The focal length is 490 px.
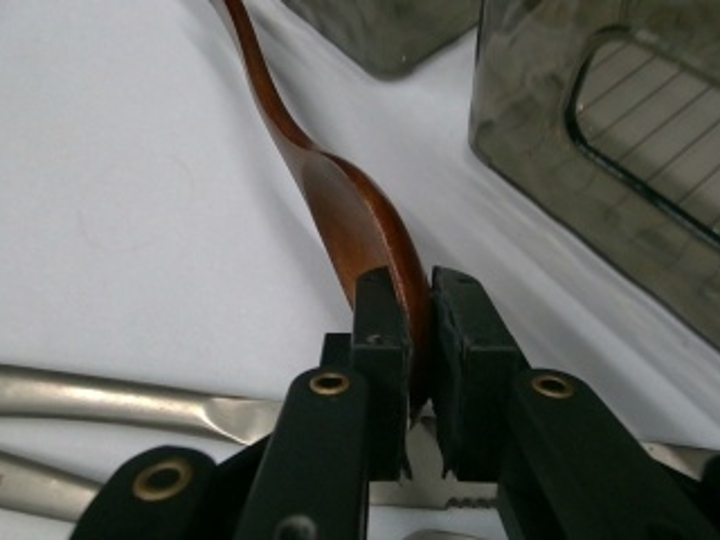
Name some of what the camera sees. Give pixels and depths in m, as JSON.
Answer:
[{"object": "serrated knife", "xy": [113, 394], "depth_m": 0.127}, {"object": "spoon", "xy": [338, 203], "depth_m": 0.115}]

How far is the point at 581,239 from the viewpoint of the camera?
0.444ft

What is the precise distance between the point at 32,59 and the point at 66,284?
11.6cm

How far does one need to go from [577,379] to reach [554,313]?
0.06 meters

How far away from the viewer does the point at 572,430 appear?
0.193 feet

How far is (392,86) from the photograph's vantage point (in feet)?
0.56

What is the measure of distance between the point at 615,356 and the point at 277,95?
12.7 cm

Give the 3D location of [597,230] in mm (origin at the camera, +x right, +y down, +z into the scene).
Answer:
(62, -10, 126)

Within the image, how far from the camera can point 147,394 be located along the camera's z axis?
4.94 inches

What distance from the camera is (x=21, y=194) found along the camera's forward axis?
16.9 centimetres

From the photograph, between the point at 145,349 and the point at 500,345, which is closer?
the point at 500,345

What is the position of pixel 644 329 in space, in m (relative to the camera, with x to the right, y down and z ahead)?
(0.072, 0.015, 0.122)

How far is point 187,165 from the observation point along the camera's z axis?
166 mm

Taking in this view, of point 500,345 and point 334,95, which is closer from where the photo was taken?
point 500,345

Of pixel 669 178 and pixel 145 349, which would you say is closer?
pixel 669 178

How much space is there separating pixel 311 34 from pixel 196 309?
0.381 ft

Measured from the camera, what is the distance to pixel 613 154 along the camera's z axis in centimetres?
10.7

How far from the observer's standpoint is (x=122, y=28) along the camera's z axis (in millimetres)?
206
